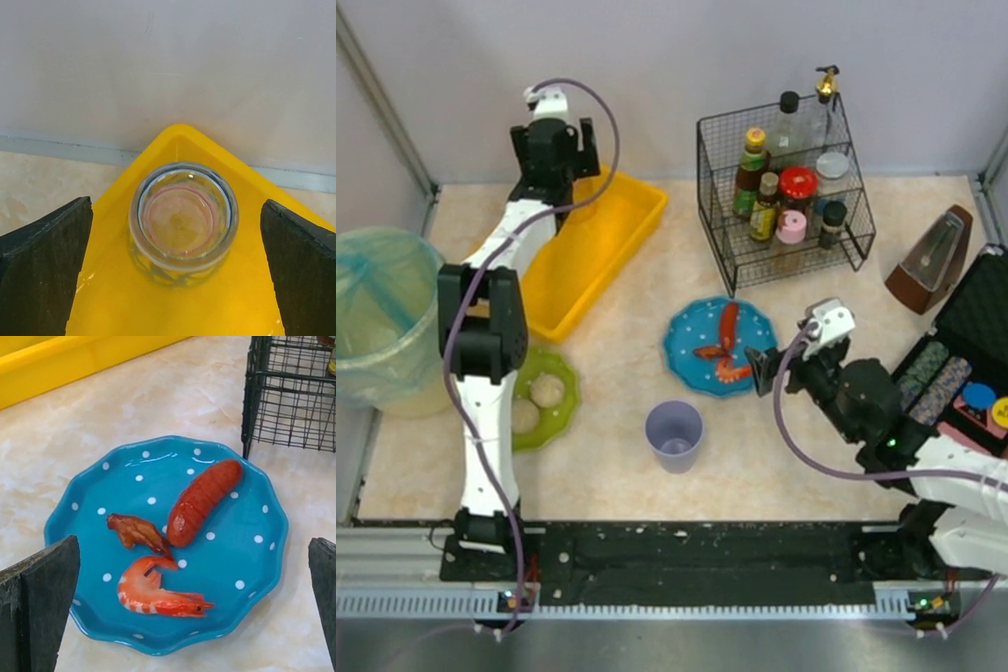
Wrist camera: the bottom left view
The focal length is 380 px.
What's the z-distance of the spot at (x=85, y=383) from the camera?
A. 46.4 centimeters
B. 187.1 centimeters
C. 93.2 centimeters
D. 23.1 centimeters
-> A
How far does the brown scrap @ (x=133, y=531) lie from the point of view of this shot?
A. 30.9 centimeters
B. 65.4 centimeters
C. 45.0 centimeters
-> A
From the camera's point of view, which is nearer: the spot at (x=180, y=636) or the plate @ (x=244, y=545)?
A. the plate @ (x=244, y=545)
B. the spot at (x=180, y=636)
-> B
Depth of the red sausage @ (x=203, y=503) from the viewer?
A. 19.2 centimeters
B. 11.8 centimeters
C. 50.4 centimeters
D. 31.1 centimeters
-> D
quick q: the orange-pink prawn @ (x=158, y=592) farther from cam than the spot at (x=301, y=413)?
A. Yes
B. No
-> B
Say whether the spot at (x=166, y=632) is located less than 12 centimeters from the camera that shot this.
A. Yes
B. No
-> B
